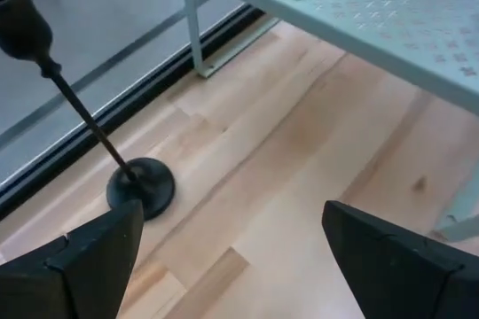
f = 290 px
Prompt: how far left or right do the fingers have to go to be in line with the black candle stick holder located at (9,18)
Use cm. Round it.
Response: 9 left

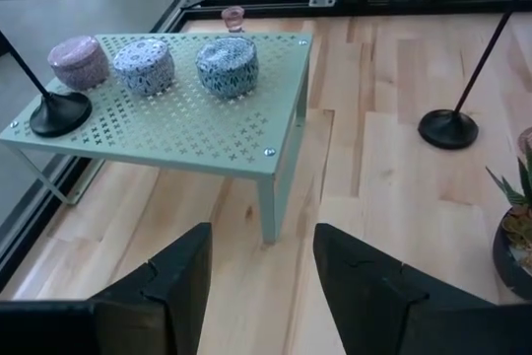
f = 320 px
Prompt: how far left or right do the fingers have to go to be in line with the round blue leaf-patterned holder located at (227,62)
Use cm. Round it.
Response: 2 left

